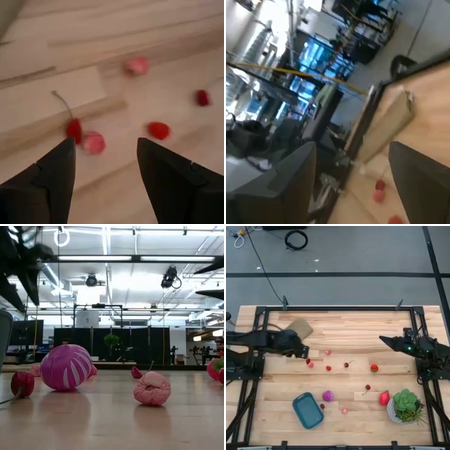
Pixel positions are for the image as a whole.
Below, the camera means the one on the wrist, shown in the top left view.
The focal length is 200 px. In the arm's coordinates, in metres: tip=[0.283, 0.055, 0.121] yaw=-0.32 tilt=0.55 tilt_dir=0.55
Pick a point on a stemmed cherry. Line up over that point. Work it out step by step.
Stemmed cherry: at (73, 129)
Going straight down, the gripper lands at: (54, 137)
Offset right in the image ≈ 0.022 m
Offset up in the image ≈ 0.008 m
Image right, in the arm's axes = (cos(yaw), sin(yaw)) = (cos(-0.32), sin(-0.32)) = (0.949, -0.315)
Image up, in the arm's axes = (-sin(yaw), cos(yaw)) = (0.315, 0.949)
Move = offset right × image right + offset up × image up = 0.022 × (0.949, -0.315) + 0.008 × (0.315, 0.949) = (0.023, 0.001) m
Target = tip + move = (0.283, 0.055) + (0.023, 0.001) = (0.306, 0.056) m
Distance to move = √(0.023² + 0.001²) = 0.023 m
Lined up to begin with (within 0.02 m)? 0.023 ≥ 0.02, so no
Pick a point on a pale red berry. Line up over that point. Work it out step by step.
Pale red berry: at (93, 142)
Going straight down, the gripper lands at: (54, 137)
Offset right in the image ≈ 0.043 m
Offset up in the image ≈ -0.007 m
Image right, in the arm's axes = (cos(yaw), sin(yaw)) = (cos(-0.32), sin(-0.32)) = (0.949, -0.315)
Image up, in the arm's axes = (-sin(yaw), cos(yaw)) = (0.315, 0.949)
Move = offset right × image right + offset up × image up = 0.043 × (0.949, -0.315) + (-0.007) × (0.315, 0.949) = (0.039, -0.020) m
Target = tip + move = (0.283, 0.055) + (0.039, -0.020) = (0.322, 0.035) m
Distance to move = √(0.039² + (-0.020)²) = 0.044 m
Lined up to begin with (within 0.02 m)? 0.044 ≥ 0.02, so no
